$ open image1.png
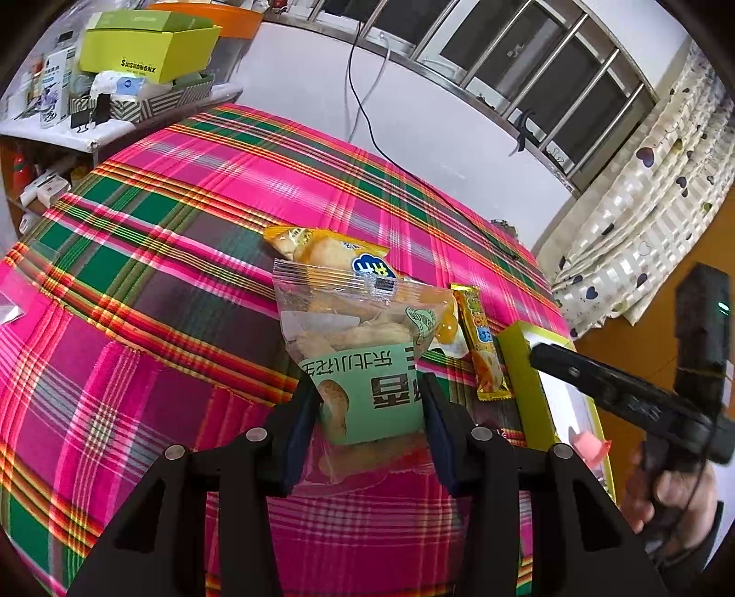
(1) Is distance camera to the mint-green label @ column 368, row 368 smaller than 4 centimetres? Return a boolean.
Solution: false
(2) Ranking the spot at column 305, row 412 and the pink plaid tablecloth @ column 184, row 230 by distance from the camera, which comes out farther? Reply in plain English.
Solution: Of the spot at column 305, row 412 and the pink plaid tablecloth @ column 184, row 230, the more distant from the viewpoint is the pink plaid tablecloth @ column 184, row 230.
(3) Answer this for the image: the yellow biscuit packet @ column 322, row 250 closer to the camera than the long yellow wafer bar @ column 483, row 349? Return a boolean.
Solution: true
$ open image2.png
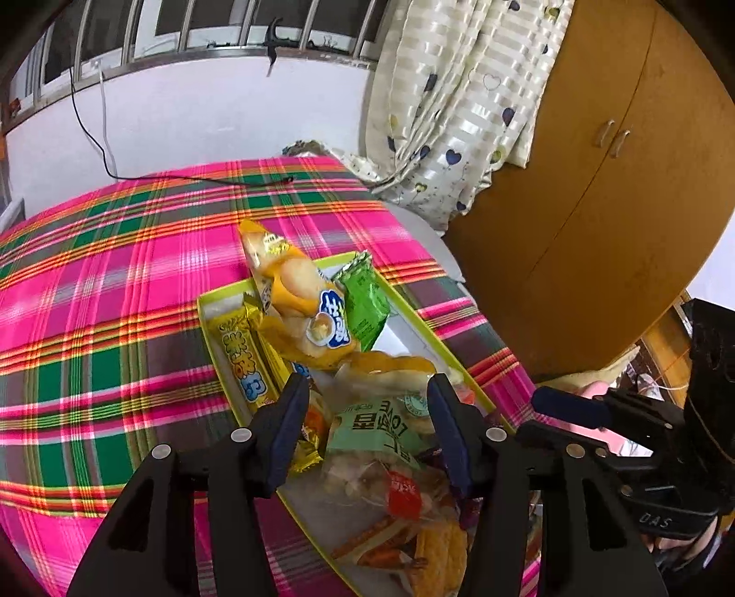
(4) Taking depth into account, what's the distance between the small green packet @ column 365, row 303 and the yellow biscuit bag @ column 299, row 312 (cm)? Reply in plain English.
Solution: A string stretched from the small green packet @ column 365, row 303 to the yellow biscuit bag @ column 299, row 312 would measure 7 centimetres.
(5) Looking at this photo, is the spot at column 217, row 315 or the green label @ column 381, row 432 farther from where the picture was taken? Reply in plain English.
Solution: Of the spot at column 217, row 315 and the green label @ column 381, row 432, the one farther from the camera is the spot at column 217, row 315.
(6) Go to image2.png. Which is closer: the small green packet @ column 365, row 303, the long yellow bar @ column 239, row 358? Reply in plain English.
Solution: When the small green packet @ column 365, row 303 and the long yellow bar @ column 239, row 358 are compared by distance to the camera, the closer is the long yellow bar.
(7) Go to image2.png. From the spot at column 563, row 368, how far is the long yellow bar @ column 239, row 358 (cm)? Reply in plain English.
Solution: The straight-line distance between the spot at column 563, row 368 and the long yellow bar @ column 239, row 358 is 95 centimetres.
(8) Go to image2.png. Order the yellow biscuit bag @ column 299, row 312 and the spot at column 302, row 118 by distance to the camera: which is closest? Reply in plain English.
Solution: Of the yellow biscuit bag @ column 299, row 312 and the spot at column 302, row 118, the shallower in depth is the yellow biscuit bag @ column 299, row 312.
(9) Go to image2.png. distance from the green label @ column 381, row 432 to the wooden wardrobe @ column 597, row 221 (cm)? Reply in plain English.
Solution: The green label @ column 381, row 432 and the wooden wardrobe @ column 597, row 221 sit about 83 centimetres from each other.
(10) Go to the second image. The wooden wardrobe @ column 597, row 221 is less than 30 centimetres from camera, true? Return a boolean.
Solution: false
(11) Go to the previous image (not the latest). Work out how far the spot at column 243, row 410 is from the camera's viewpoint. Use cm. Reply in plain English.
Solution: The spot at column 243, row 410 is at a depth of 14 centimetres.
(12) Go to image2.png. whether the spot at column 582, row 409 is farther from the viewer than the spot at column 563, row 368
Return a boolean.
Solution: false
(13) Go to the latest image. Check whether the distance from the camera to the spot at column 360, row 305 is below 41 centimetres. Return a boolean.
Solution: true
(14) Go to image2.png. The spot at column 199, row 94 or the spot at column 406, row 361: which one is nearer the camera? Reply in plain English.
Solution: Of the two, the spot at column 199, row 94 and the spot at column 406, row 361, the one nearest the camera is the spot at column 406, row 361.
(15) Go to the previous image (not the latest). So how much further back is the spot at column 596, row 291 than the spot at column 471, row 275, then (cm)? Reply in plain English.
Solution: The depth gap between the spot at column 471, row 275 and the farther spot at column 596, row 291 is 37 centimetres.
